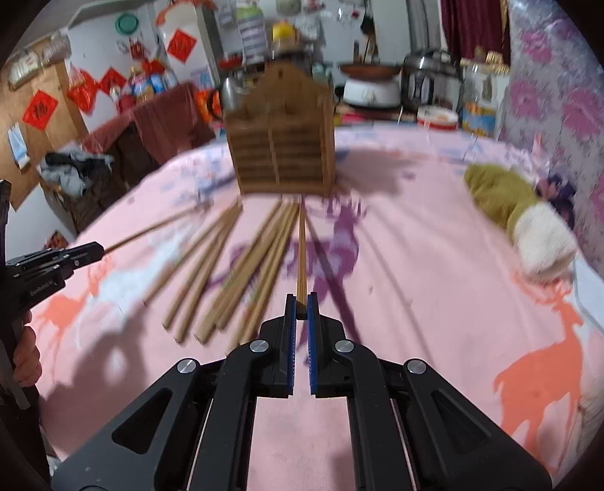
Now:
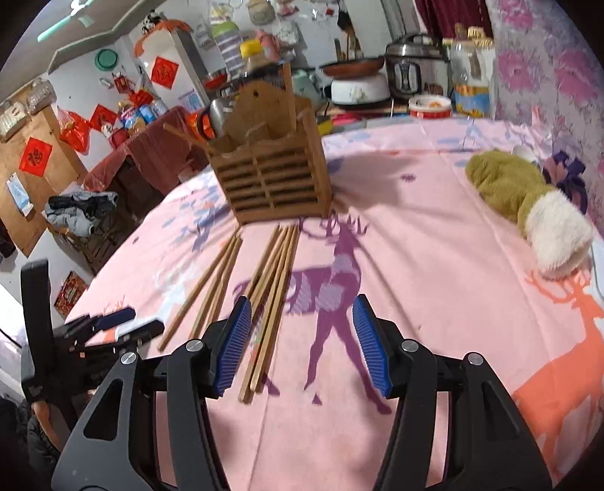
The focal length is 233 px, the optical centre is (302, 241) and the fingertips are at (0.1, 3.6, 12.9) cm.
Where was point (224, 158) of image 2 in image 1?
[240, 128]
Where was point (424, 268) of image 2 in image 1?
[418, 253]
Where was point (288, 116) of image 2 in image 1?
[310, 96]
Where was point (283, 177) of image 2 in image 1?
[294, 153]
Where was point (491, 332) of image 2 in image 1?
[476, 316]
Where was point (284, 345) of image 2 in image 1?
[278, 306]
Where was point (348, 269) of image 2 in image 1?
[347, 245]
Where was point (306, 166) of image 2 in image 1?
[318, 146]
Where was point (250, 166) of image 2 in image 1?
[264, 138]
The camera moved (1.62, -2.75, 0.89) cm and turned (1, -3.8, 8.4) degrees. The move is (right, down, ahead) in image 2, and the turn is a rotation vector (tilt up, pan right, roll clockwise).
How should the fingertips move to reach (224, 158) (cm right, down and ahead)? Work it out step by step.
Same point in image 1: (240, 128)
Lens distortion: too large to triangulate
Depth by eye ≈ 28.0 cm
Right of the camera ≈ -10.2 cm
Down from the camera ≈ -10.9 cm
Offset = (right, down, depth) − fingertips = (-10.2, -10.9, 28.0) − (0.1, 3.6, 12.9) = (-10.3, -14.5, 15.1) cm
Between the fingers? no
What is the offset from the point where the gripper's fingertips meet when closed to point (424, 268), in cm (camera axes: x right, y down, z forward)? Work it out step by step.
Same point in image 1: (418, 253)
Lens distortion: too large to triangulate
Depth by eye ≈ 19.4 cm
Right of the camera ≈ 11.3 cm
Down from the camera ≈ 2.5 cm
Offset = (right, down, depth) − fingertips = (11.3, 2.5, 19.4) − (0.1, 3.6, 12.9) = (11.2, -1.1, 6.5) cm
Between the fingers? no
